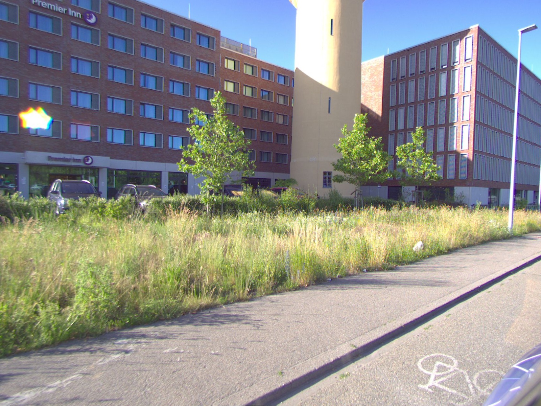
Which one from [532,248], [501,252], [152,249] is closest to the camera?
[152,249]

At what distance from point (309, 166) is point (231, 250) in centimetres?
3425

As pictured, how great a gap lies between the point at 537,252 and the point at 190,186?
33488mm

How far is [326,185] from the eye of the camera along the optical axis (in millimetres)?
39909

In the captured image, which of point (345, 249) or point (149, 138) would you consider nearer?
point (345, 249)

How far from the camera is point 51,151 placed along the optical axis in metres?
27.5

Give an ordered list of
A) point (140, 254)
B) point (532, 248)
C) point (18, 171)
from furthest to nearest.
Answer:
point (18, 171) > point (532, 248) > point (140, 254)

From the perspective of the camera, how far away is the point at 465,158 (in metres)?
41.8

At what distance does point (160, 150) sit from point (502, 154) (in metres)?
44.6

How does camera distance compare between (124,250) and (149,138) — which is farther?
(149,138)

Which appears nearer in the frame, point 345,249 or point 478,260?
point 345,249

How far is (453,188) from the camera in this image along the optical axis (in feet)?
140

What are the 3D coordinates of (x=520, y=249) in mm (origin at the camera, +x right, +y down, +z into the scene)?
(7611, 1350, 10658)

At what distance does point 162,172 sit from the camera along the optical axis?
36.6 metres

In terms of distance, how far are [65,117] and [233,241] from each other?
31.3 metres

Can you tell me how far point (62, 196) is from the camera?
12871 mm

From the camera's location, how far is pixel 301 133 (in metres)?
41.2

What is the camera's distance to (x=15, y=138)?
1095 inches

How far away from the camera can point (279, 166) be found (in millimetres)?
53083

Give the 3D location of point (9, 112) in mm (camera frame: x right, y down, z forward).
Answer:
(-22231, -7377, 27484)

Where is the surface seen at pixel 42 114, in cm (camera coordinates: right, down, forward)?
(-2041, -758, 2903)

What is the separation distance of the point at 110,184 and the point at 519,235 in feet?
108

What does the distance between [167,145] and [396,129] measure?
1244 inches
